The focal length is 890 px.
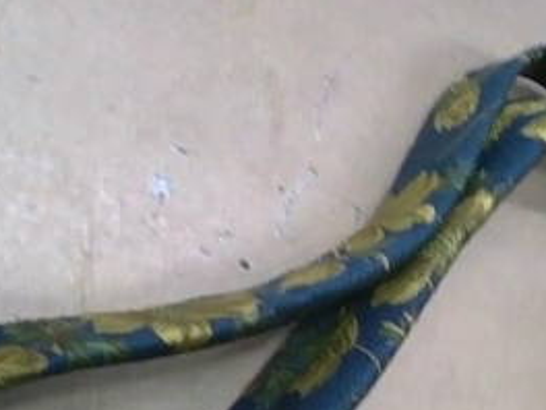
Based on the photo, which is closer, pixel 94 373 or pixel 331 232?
pixel 94 373

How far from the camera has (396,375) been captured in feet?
0.914

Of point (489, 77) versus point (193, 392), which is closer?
point (193, 392)

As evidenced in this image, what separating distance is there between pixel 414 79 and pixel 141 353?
17.0cm

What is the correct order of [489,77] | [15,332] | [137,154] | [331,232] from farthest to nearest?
[489,77], [331,232], [137,154], [15,332]

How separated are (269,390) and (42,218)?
7.4cm

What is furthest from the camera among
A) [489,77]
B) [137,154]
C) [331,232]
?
[489,77]

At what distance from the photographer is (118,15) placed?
0.857ft

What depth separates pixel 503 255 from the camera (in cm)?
32.5

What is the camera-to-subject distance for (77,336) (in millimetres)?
193

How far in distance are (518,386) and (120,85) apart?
0.171 metres

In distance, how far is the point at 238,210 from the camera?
264mm

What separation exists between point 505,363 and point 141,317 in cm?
15.5

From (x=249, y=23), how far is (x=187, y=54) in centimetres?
2.9

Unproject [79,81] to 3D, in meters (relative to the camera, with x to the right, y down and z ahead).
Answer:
(-0.052, -0.032, 0.247)

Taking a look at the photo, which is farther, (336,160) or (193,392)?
(336,160)

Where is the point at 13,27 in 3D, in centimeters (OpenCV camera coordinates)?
(-6.7, -4.5, 24.1)

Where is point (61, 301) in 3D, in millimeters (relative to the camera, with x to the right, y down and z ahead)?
(-53, 24, 224)

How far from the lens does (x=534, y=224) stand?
341 millimetres

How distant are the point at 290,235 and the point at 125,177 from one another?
5.5cm

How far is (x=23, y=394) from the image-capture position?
0.211 metres

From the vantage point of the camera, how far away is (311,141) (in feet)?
0.944

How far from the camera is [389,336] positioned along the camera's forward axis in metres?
0.238
